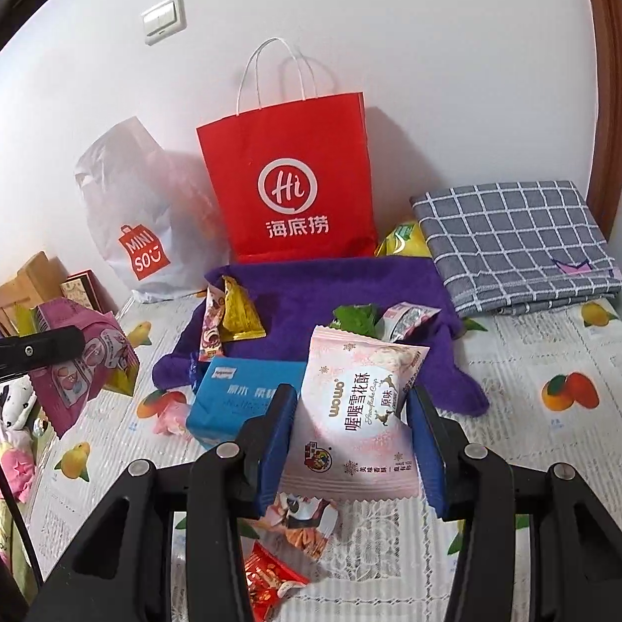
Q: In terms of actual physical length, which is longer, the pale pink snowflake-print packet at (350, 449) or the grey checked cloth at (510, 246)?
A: The grey checked cloth.
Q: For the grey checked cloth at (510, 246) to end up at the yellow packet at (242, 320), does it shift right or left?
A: Left.
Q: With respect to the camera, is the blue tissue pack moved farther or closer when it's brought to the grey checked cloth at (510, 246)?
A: Farther.
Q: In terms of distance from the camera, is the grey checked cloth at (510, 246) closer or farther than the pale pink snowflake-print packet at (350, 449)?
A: Farther.
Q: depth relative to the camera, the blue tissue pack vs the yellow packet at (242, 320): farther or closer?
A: Closer.
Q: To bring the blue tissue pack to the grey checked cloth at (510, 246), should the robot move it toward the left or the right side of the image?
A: Right.
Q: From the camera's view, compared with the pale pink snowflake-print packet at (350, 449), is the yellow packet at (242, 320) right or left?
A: Left.
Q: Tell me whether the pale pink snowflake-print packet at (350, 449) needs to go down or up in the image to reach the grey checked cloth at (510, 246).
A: Up.
